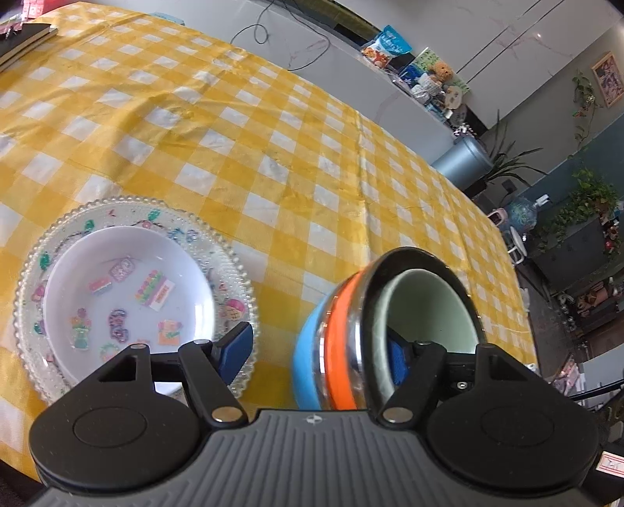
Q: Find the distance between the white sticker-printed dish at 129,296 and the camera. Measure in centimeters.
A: 13.8 cm.
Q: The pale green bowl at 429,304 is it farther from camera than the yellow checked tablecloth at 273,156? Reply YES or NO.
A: NO.
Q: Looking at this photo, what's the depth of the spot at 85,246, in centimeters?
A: 12.4 cm.
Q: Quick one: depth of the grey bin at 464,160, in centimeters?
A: 137.7 cm.
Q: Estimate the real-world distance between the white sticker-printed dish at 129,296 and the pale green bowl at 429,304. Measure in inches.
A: 6.9 in.
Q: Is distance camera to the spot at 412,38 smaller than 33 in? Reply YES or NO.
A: NO.
